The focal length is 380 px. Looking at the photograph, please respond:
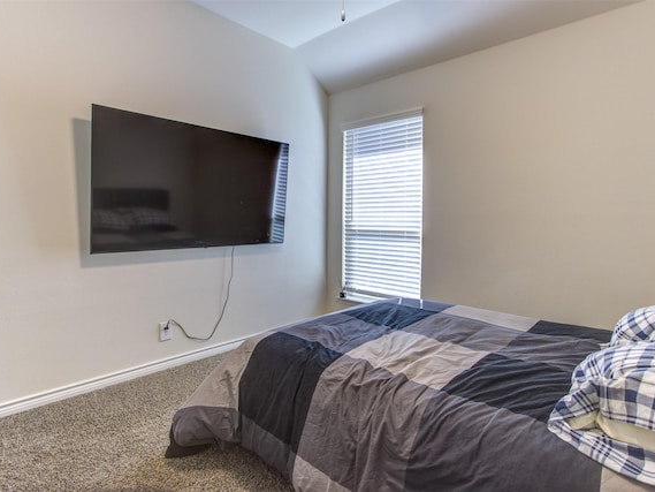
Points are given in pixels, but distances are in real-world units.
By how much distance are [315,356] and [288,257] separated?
2093 mm

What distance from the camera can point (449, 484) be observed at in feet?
3.40

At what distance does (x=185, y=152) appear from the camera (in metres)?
2.58

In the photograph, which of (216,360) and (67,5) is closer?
(67,5)

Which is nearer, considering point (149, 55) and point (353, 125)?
point (149, 55)

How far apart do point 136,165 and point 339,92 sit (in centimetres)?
221

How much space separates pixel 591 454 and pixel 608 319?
192 centimetres

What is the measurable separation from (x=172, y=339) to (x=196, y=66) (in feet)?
6.69

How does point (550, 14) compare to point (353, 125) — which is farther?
point (353, 125)

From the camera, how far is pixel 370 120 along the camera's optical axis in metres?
3.52

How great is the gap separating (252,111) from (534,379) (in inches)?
110

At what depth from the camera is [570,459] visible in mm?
930

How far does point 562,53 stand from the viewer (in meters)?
2.55

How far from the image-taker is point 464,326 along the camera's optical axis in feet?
6.25

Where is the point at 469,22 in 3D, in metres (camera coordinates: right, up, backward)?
(0.98, 1.55, -2.69)

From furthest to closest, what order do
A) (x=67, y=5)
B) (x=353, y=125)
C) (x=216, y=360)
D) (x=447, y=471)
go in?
(x=353, y=125) > (x=216, y=360) > (x=67, y=5) > (x=447, y=471)

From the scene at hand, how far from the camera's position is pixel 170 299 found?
2769mm

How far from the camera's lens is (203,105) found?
2874mm

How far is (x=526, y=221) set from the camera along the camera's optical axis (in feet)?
9.00

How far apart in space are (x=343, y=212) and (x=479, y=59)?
1714mm

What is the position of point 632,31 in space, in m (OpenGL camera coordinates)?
(1.80, 1.26, -2.32)

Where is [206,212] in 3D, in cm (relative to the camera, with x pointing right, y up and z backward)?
(-88, 24, -275)

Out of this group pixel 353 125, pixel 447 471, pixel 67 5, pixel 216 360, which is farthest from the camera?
pixel 353 125
